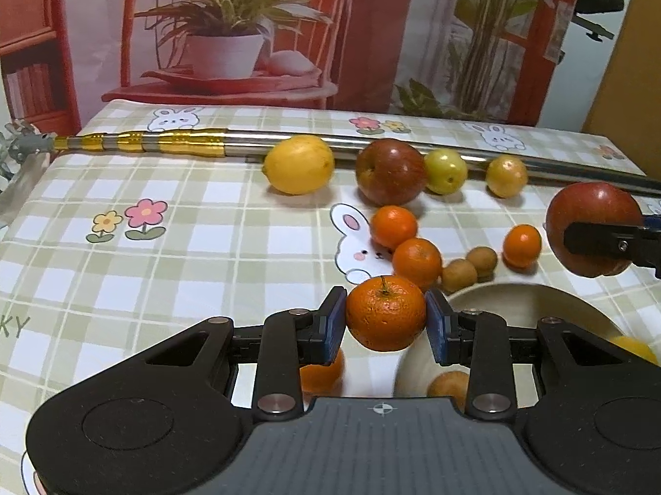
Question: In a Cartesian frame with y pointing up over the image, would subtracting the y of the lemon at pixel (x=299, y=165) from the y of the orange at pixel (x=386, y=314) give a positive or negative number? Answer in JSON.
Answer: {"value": "negative"}

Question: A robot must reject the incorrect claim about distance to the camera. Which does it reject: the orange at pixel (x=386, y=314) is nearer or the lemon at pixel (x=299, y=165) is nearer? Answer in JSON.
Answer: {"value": "the lemon is nearer"}

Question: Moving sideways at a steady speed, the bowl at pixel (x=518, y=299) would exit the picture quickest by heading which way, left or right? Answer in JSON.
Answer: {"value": "right"}

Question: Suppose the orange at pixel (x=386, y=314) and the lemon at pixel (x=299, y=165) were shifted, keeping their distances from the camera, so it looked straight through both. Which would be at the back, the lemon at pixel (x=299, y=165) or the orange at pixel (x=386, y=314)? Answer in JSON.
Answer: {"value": "the lemon"}

